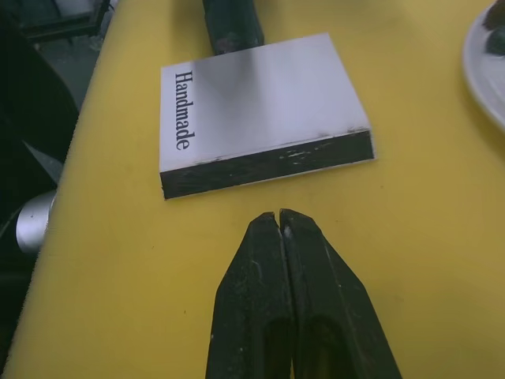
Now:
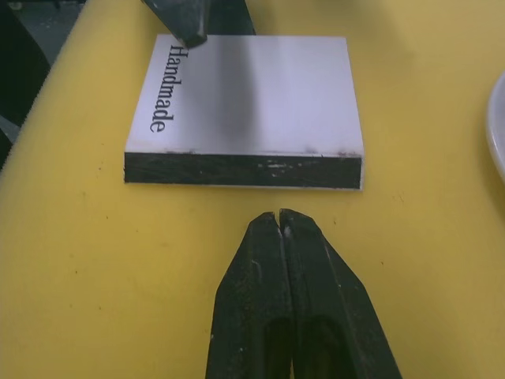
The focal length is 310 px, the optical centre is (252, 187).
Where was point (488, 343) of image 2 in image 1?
[473, 232]
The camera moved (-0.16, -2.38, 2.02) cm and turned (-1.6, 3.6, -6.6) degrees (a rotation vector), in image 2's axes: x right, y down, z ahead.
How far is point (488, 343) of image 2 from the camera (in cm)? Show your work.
Match in image 1: (473, 232)
Lens distortion: small
Without the rotation = (473, 232) rotated by (1.6, -3.6, 6.6) degrees = (438, 244)
Disparity in y = 244 - 343 = -99 px
Pixels from centre = 244 - 187 = 57 px
Depth = (focal length * move down - pixels from centre * move ahead) / disparity = (310 * (-2.38) - 57 * 2.02) / (-99) = (-737.8 - 115.14) / (-99) = -852.94 / (-99) = 8.6 cm
